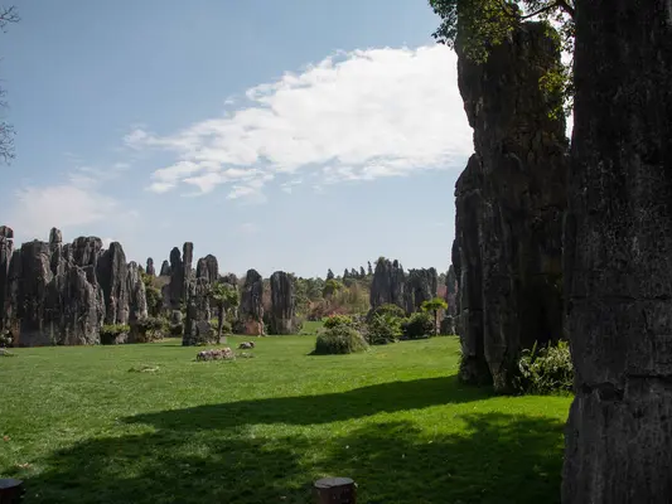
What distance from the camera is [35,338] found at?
44.4 meters

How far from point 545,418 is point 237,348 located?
27226mm

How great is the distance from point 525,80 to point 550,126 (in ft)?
4.90

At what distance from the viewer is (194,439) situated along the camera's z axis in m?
10.1

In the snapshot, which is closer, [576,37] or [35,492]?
[576,37]

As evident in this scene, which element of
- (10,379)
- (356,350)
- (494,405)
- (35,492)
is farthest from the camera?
(356,350)

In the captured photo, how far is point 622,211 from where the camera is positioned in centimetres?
543

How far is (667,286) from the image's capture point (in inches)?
206

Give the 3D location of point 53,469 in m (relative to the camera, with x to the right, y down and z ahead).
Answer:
(-4.04, 3.11, 8.21)

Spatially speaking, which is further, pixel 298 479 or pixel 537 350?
pixel 537 350

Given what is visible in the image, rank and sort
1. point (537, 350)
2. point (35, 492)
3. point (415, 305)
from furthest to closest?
point (415, 305)
point (537, 350)
point (35, 492)

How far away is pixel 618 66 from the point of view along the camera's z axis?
18.2 ft

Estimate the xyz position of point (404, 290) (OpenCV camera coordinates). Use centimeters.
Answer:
(926, 525, 7932)

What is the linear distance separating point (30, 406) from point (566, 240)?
41.0 feet

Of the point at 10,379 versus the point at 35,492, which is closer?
the point at 35,492

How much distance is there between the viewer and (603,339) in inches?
214

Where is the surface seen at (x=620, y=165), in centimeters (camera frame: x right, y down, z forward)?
(265, -80, 546)

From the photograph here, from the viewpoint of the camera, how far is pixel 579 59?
588cm

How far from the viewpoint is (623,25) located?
18.1ft

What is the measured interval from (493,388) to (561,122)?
25.6 feet

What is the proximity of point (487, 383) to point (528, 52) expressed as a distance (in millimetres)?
9372

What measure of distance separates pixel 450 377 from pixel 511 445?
29.9 feet

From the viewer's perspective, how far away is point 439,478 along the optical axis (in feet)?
25.7
